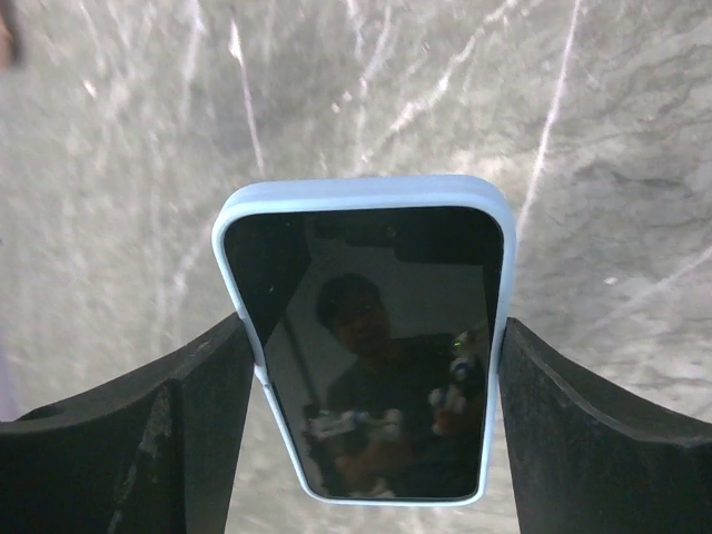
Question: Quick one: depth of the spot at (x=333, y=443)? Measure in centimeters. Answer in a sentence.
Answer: The z-distance from the camera to the spot at (x=333, y=443) is 17.4 centimeters.

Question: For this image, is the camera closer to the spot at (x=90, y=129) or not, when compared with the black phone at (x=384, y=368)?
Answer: No

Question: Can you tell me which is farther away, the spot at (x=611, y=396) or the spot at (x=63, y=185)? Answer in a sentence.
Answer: Of the two, the spot at (x=611, y=396) and the spot at (x=63, y=185), the farther is the spot at (x=63, y=185).

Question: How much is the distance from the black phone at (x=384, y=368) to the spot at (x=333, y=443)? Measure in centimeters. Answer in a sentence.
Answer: The Euclidean distance from the black phone at (x=384, y=368) to the spot at (x=333, y=443) measures 4.5 centimeters.

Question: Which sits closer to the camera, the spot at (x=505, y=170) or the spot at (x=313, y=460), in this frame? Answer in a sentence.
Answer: Looking at the spot at (x=505, y=170) and the spot at (x=313, y=460), what sits nearer the lens is the spot at (x=313, y=460).

